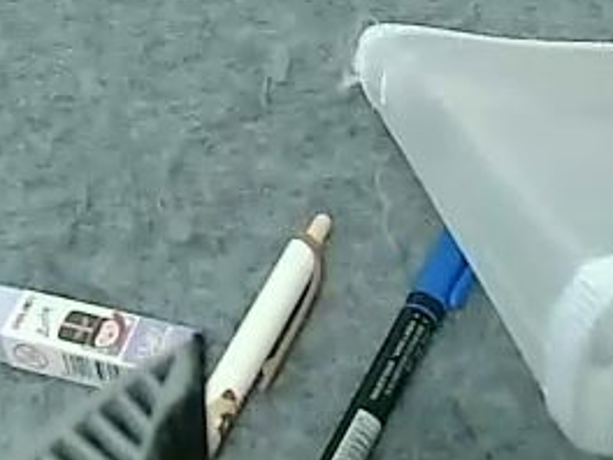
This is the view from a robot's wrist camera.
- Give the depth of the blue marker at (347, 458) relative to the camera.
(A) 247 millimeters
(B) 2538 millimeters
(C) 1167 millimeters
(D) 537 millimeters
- A
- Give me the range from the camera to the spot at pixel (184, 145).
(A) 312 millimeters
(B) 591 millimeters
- A
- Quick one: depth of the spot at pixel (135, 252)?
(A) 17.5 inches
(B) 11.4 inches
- B
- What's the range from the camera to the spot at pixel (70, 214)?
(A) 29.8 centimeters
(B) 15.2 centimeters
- A
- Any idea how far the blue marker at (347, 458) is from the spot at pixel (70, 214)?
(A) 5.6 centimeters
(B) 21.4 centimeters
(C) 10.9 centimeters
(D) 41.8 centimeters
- C
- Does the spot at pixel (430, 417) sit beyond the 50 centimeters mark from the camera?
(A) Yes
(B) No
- B
